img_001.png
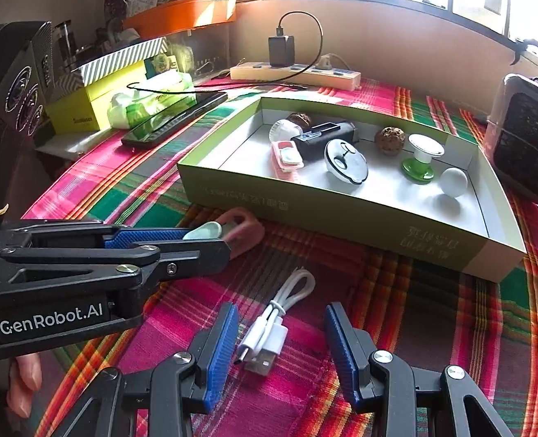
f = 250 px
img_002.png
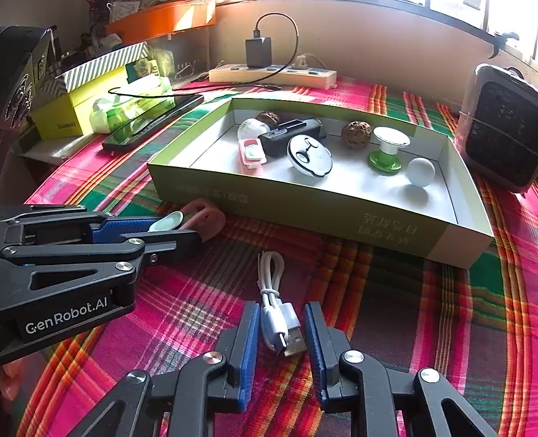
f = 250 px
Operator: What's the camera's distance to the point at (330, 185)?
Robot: Roughly 19 cm.
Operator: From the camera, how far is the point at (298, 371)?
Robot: Roughly 10 cm.
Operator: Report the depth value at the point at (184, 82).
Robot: Roughly 52 cm.
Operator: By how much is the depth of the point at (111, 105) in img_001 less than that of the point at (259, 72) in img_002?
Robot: 11 cm.
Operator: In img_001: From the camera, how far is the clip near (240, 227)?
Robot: Roughly 15 cm.
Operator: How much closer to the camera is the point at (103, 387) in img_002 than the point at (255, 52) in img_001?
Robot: 47 cm.
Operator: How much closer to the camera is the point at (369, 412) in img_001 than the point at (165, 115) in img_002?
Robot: 28 cm.
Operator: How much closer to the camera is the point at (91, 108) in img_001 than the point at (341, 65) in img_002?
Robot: 15 cm.
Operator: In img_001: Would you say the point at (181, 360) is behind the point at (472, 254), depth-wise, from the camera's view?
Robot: No.
